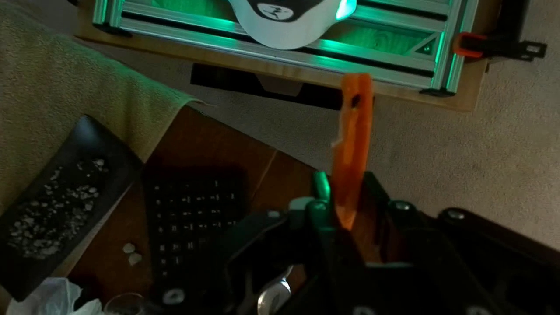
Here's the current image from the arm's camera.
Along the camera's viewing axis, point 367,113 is 14.9 centimeters out.
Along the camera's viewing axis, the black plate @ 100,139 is 40.8 centimeters out.
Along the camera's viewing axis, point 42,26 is 43.3 centimeters out.
